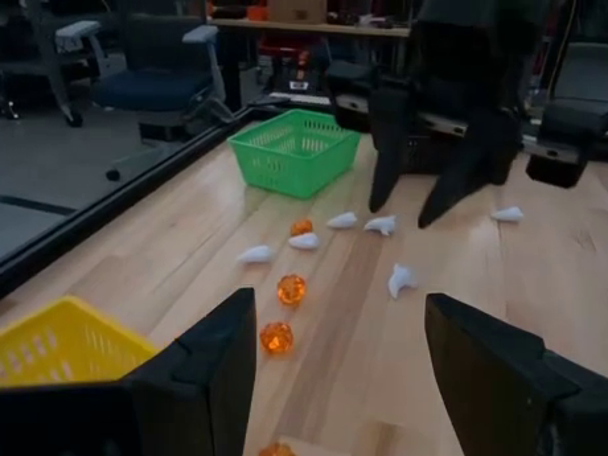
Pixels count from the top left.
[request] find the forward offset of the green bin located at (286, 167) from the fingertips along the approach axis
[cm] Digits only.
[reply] 37.1
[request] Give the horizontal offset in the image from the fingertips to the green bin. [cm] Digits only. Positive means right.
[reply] -5.4
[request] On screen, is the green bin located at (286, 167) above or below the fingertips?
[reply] above
